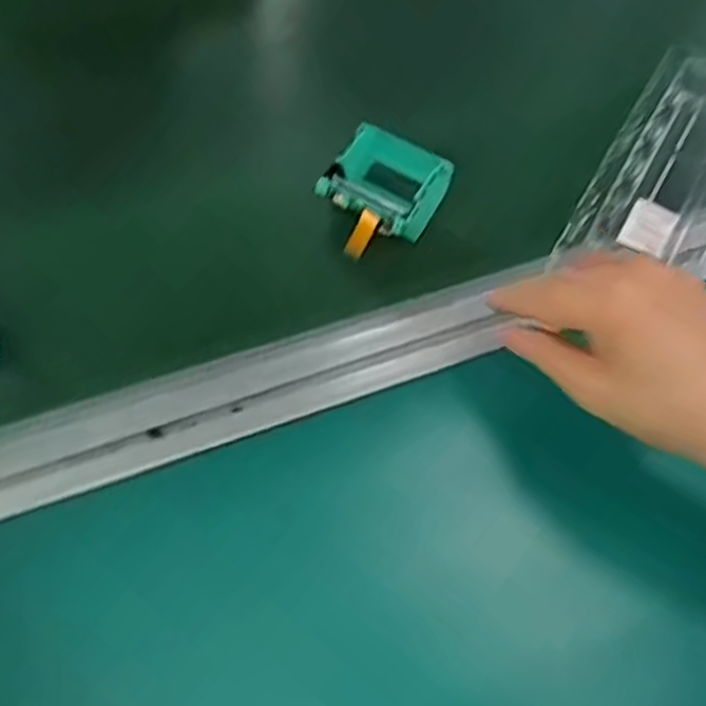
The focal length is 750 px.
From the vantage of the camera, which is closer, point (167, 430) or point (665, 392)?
point (665, 392)

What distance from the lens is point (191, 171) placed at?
0.692 m

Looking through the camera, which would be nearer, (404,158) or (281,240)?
(404,158)

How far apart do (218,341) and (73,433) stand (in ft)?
0.990

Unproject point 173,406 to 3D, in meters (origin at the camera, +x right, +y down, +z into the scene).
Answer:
(-0.111, 0.033, 0.461)

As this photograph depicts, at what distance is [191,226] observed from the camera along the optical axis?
2.344 ft

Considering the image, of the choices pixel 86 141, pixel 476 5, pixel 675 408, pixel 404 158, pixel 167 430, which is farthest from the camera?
pixel 476 5

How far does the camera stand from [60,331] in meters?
0.734

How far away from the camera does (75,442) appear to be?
1.484 feet

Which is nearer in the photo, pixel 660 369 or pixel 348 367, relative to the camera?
pixel 660 369

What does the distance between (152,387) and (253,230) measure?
0.280 metres

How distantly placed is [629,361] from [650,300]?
0.029m

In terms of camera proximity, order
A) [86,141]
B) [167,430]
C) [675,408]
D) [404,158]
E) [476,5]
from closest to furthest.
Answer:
[675,408] < [167,430] < [404,158] < [86,141] < [476,5]

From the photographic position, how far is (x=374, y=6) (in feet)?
2.420

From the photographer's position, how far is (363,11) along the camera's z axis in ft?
2.414

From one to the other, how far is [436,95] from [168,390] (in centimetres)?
49.4

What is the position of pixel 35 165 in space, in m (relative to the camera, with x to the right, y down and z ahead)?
(-0.292, -0.173, 0.689)

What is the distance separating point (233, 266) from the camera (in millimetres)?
725

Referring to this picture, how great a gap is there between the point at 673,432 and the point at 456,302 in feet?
0.596

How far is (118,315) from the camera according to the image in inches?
29.14

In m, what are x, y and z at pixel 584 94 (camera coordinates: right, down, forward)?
(0.242, -0.271, 0.782)

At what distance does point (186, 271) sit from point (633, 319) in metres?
0.492

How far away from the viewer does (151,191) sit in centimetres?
70.4
